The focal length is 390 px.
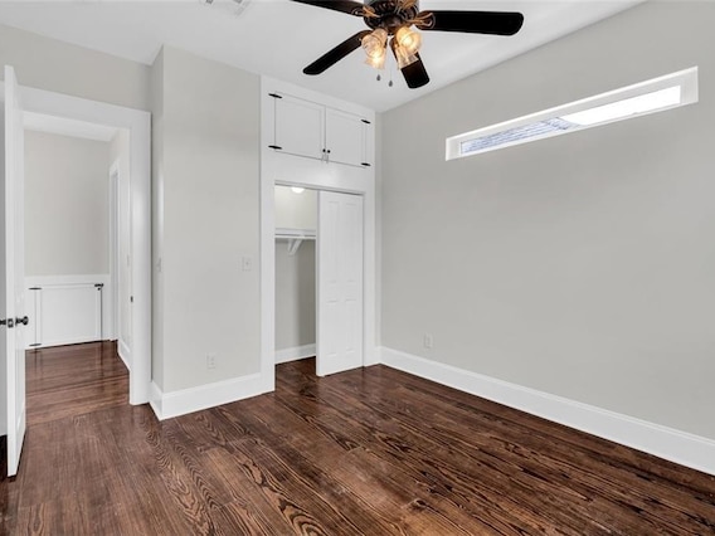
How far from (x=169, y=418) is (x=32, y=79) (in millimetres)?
2690

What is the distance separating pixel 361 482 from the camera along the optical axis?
7.11ft

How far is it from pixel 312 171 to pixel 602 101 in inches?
95.5

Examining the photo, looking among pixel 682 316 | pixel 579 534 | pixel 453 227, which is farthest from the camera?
pixel 453 227

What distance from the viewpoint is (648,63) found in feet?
8.26

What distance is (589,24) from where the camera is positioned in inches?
108

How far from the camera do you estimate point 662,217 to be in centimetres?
248

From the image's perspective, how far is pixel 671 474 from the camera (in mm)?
2284

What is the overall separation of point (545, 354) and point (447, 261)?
1.17 meters

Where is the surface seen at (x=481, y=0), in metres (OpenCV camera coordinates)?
(0.77, -1.67, 2.45)

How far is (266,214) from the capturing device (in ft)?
11.5

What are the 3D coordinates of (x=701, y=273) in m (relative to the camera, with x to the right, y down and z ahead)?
(2.02, 0.03, 2.35)

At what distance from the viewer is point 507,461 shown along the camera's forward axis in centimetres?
242

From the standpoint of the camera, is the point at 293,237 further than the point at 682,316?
Yes

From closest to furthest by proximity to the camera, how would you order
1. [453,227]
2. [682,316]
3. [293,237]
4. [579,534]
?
[579,534], [682,316], [453,227], [293,237]

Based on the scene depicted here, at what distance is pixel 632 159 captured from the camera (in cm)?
260

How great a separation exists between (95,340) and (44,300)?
2.61 ft

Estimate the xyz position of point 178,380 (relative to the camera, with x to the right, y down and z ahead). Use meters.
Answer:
(-1.42, 0.89, 3.03)

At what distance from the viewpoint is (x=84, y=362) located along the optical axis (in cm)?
431

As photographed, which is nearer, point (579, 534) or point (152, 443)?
point (579, 534)

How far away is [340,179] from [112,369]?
10.5 feet

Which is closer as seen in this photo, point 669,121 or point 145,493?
point 145,493

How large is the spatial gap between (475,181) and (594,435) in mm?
2165
